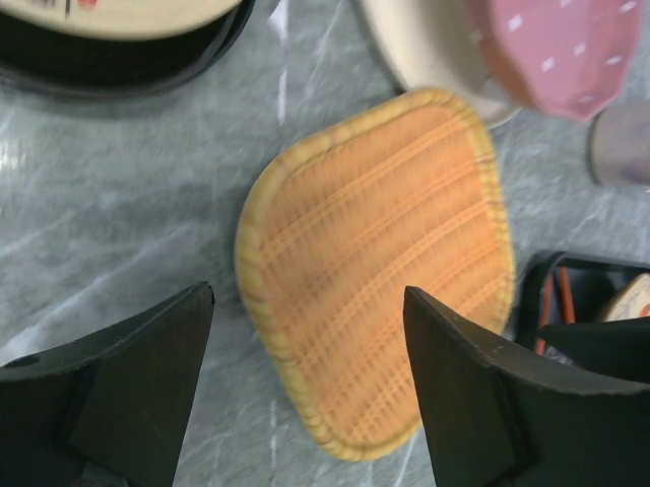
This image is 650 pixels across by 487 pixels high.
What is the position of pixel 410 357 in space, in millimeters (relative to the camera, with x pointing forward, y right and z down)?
(136, 30, 38)

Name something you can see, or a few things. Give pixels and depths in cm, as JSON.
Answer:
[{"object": "cream plate", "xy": [427, 52], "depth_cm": 25.1}]

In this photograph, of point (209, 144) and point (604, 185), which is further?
point (604, 185)

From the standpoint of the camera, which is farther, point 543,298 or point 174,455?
point 543,298

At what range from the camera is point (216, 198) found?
192 mm

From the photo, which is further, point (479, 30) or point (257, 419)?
point (257, 419)

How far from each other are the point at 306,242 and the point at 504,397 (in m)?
0.145

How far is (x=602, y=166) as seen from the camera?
0.406 metres

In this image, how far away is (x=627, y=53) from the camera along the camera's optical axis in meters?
0.273

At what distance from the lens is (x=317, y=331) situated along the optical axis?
0.701ft

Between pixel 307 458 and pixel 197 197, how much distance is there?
0.558ft

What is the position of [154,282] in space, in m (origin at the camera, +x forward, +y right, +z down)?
(0.180, -0.077, 0.017)

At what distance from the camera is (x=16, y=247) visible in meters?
0.150

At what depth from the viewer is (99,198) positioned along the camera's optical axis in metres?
0.163

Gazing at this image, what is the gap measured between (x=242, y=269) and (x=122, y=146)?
0.072 m

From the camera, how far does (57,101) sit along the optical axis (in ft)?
0.498

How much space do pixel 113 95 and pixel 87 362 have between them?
0.101 meters

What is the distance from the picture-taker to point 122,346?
86 millimetres
